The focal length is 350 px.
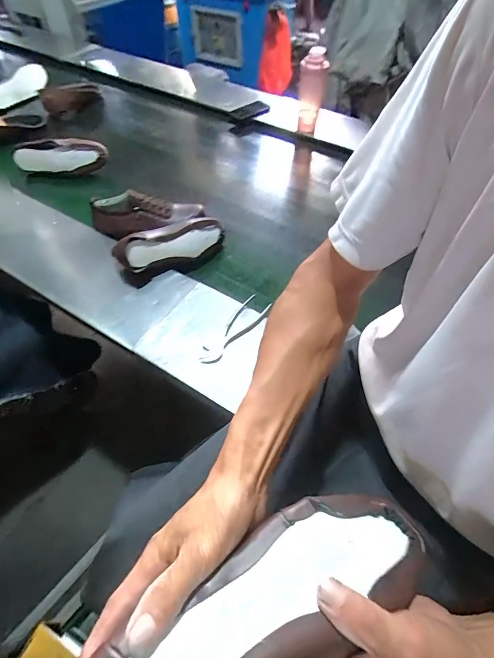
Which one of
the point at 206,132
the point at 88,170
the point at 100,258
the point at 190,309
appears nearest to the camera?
the point at 190,309

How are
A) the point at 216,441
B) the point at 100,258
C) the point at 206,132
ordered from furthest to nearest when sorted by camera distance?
the point at 206,132
the point at 100,258
the point at 216,441

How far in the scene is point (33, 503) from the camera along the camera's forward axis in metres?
1.223

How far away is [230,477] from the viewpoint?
29.6 cm

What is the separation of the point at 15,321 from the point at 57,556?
860 millimetres

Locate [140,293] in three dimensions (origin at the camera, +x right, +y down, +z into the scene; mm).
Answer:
(-247, -83, 819)

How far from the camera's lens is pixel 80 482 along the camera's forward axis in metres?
1.304

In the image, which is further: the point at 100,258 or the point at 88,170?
the point at 88,170

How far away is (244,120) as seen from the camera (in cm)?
134.6

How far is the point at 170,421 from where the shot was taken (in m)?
1.452

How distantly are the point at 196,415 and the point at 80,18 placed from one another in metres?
2.260

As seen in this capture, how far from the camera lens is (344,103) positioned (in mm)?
1605

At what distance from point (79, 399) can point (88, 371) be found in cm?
12.0

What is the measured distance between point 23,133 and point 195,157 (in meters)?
0.607

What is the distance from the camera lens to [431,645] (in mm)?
230

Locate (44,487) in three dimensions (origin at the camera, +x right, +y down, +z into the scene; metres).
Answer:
(-0.712, 0.557, 1.243)

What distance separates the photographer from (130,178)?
134.8 centimetres

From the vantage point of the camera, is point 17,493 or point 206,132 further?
point 206,132

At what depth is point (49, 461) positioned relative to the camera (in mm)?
1236

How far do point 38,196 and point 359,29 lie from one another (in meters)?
1.520

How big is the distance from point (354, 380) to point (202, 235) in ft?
1.801

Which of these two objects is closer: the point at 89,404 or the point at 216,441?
the point at 216,441

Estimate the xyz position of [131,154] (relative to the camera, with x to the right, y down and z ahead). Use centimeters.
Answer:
(-42.6, -64.4, 130.4)
